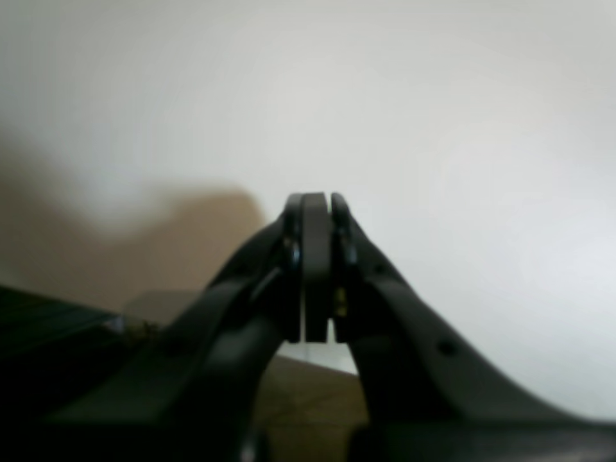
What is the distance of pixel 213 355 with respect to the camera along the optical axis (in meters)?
0.06

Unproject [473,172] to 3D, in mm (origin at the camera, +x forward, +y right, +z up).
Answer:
(142, 68, 24)

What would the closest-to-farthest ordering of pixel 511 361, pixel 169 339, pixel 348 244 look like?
pixel 169 339
pixel 348 244
pixel 511 361

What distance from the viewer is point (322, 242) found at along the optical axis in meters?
0.10

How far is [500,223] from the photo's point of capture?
14.0cm

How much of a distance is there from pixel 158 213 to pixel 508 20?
6.86 inches

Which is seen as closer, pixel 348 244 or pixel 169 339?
pixel 169 339

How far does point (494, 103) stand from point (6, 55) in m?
0.25

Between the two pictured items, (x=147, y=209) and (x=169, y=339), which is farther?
(x=147, y=209)

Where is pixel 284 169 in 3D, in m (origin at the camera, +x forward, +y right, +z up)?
(0.157, -0.010, 0.027)

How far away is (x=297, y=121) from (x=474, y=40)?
0.08 m

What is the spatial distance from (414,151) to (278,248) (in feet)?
0.27

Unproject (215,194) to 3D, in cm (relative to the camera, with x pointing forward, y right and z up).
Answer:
(16.4, -4.3, 1.7)

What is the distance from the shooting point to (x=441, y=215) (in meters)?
0.14

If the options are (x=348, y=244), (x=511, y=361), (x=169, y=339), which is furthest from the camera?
(x=511, y=361)

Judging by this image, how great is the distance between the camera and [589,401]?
13.4 cm

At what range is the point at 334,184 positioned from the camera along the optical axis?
6.02 inches

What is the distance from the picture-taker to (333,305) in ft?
0.32

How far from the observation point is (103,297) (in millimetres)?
174

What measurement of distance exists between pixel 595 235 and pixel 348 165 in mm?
102

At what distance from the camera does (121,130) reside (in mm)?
174

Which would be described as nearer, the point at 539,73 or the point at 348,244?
the point at 348,244

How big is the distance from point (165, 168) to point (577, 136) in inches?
7.05
